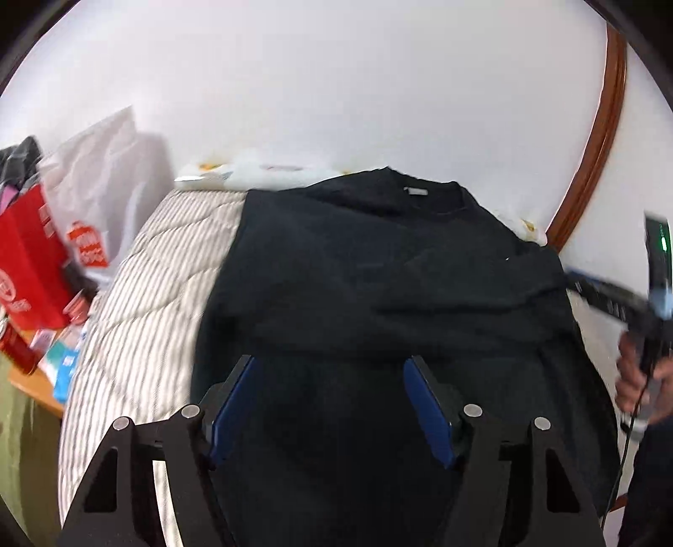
- Estimate the camera's range to point (x=350, y=296). Roughly is fine.
- It's about 24 cm away.
- Depth estimate for point (x=216, y=222), please. Roughly is fine.
- 32 cm or so.
- how far is point (x=247, y=216) from point (x=216, y=222) in real life
Roughly is fine.
- Roughly 5 cm in a straight line.
- Is point (x=368, y=391) farther from the camera than point (x=182, y=156), or is it the other way around?
- Point (x=182, y=156) is further.
- Length of the straight line joining point (x=329, y=178) and point (x=368, y=391)? Roughly is fine.
- I'd say 34 cm.
- Judging from the image, how far is point (x=256, y=213) from point (x=182, y=156)? Roughly is fine.
- The distance is about 23 cm.
- Taking 40 cm as the threshold, is point (x=247, y=216) beyond it from the camera?
- No
